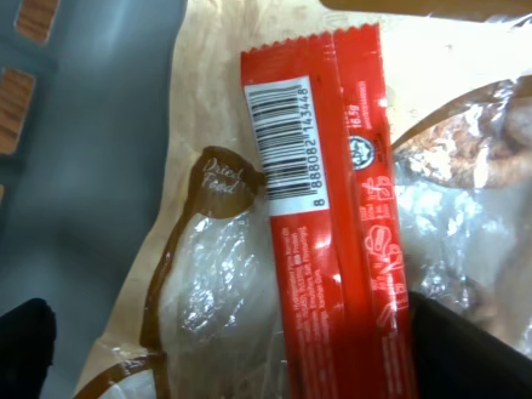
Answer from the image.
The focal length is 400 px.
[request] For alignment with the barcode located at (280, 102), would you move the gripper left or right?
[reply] right
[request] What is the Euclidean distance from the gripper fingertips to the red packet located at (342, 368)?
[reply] 2.9 centimetres
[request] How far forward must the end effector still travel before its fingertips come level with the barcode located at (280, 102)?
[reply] 1.5 centimetres
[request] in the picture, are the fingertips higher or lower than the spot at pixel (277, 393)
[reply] higher
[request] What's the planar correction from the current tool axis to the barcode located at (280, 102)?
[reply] right 1.3 centimetres / up 5.0 centimetres
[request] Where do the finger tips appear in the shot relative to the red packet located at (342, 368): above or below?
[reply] above
